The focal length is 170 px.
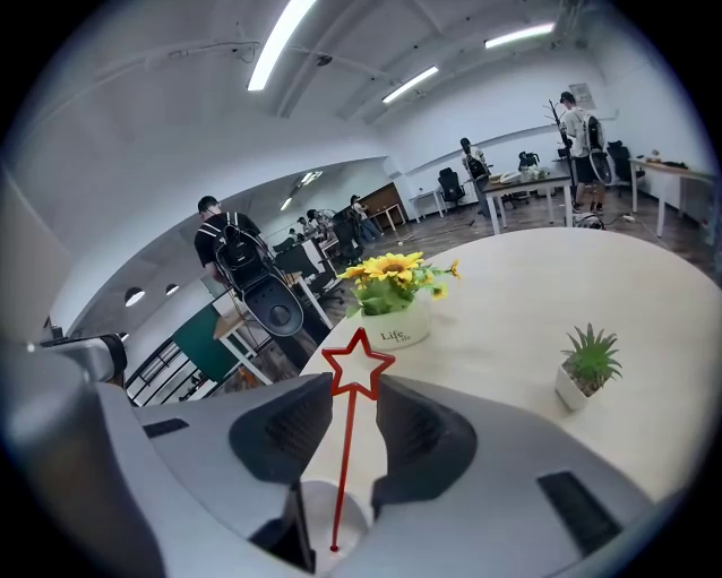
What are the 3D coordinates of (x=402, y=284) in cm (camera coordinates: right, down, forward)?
(6.3, -0.7, 25.5)

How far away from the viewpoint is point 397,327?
269mm

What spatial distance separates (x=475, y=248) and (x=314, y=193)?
21.898 feet

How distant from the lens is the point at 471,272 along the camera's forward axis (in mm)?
386

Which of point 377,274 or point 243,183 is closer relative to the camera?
point 377,274

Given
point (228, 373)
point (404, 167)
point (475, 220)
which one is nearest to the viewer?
point (228, 373)

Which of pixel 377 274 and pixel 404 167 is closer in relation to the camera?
pixel 377 274

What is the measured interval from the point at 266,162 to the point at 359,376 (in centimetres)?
309.4

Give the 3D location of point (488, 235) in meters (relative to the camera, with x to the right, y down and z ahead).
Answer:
(1.755, -0.736, 1.995)

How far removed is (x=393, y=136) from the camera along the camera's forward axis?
3.449 meters

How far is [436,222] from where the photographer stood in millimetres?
3560

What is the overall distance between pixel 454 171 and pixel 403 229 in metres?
1.910

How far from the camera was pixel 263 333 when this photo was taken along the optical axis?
2.160 meters

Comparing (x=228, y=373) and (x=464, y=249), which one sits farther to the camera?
(x=228, y=373)

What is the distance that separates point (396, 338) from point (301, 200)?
7.353 m

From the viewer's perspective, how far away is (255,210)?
5.172 metres

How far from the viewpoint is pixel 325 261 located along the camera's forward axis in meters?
2.591

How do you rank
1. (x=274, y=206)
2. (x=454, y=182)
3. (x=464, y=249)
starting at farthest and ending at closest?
(x=274, y=206) > (x=454, y=182) > (x=464, y=249)

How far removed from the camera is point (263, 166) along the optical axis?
203.5 centimetres

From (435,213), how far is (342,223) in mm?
2958

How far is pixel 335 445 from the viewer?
7.28 inches

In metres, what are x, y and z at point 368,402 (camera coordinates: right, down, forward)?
(0.011, 0.169, 0.228)

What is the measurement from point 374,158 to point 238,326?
173.46 inches
